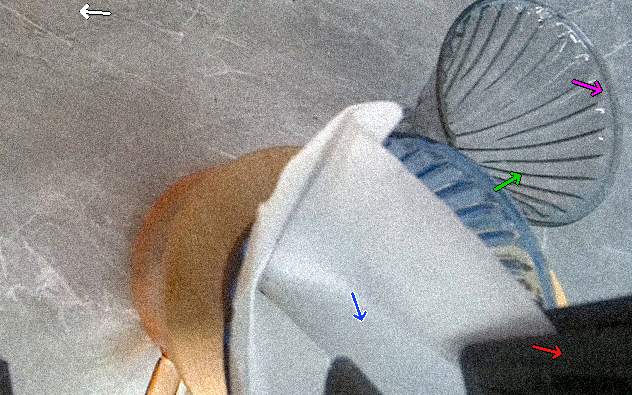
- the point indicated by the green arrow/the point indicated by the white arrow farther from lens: the point indicated by the green arrow
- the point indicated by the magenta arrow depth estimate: 29.3cm
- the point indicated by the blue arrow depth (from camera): 11.7cm
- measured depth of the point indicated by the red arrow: 11.2cm
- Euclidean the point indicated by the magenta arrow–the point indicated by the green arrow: 5.7cm
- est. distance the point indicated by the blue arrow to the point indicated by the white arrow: 21.6cm
